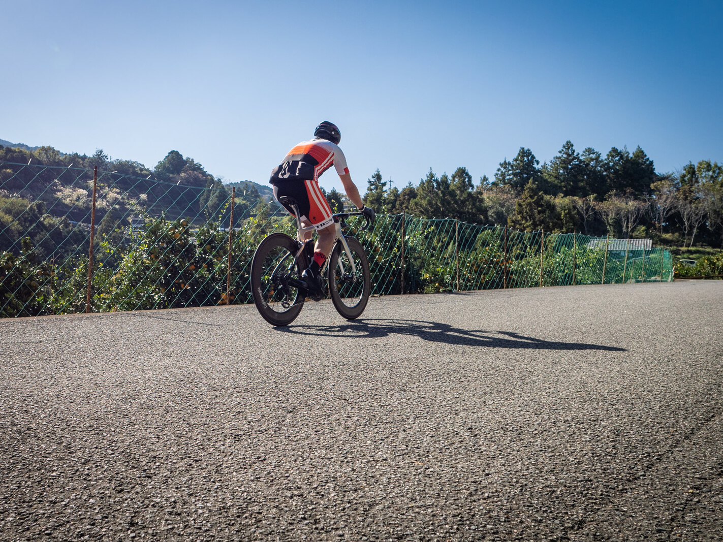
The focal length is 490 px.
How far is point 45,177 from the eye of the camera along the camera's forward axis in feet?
15.1

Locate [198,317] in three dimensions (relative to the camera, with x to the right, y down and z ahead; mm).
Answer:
(-1515, 435, 4495)

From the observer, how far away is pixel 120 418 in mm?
1837

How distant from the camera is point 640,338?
398 cm

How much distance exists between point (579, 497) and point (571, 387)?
1179 millimetres

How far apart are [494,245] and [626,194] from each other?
267 ft

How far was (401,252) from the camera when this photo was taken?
8.07m

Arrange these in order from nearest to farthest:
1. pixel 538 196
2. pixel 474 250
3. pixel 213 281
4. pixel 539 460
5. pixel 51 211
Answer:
pixel 539 460
pixel 51 211
pixel 213 281
pixel 474 250
pixel 538 196

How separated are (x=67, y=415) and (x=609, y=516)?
187 cm

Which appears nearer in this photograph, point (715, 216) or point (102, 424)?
point (102, 424)

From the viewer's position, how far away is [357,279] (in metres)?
4.81

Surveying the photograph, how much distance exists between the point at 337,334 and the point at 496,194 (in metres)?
76.0

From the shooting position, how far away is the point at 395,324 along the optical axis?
4357 mm

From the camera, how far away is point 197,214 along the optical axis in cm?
587

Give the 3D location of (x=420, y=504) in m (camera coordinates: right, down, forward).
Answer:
(0.16, 0.62, 1.29)

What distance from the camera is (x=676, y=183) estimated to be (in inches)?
2829

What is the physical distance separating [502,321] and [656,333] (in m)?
1.27

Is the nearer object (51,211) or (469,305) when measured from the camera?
(51,211)

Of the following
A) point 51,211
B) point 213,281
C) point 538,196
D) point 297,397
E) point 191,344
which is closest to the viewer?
point 297,397

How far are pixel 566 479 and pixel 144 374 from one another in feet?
6.53

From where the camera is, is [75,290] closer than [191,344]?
No

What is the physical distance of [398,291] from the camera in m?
8.30

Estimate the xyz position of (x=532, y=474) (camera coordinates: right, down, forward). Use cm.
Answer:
(51, 61, 148)
